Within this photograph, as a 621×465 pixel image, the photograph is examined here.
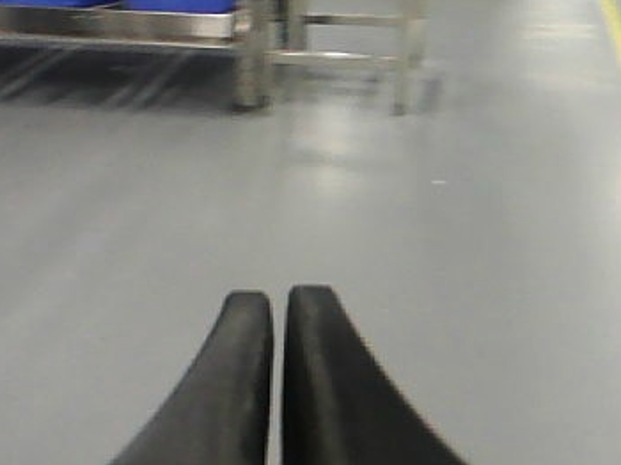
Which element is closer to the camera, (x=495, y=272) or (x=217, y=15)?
(x=495, y=272)

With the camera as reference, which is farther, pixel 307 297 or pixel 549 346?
pixel 549 346

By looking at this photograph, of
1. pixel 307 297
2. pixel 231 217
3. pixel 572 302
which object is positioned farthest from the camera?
pixel 231 217

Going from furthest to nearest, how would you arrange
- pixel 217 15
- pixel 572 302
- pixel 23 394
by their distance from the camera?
pixel 217 15, pixel 572 302, pixel 23 394

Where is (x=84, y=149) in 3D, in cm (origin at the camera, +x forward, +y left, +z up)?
(262.7, 68.3, 24.9)

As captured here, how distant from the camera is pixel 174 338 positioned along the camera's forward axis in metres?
1.762

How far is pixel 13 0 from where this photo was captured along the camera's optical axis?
9.228 feet

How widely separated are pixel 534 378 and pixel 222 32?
1.543 metres

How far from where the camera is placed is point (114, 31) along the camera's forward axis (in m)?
2.777

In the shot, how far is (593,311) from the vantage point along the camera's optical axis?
1.855 metres

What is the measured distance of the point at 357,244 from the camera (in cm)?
210.5

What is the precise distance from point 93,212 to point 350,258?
0.694 meters

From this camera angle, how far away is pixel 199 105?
2.965 meters

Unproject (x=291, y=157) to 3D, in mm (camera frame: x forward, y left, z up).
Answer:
(2577, 52, 222)

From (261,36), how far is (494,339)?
145.5cm

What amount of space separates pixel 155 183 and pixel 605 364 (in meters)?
1.267

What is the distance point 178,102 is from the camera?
300.5 centimetres

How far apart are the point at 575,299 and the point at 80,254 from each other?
1111mm

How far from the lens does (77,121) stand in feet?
9.350

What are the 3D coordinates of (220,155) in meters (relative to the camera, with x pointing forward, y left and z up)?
(2.578, 0.263, 0.228)

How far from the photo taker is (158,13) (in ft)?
8.906

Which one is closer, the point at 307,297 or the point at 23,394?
the point at 307,297

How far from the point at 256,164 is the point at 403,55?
2.145 ft
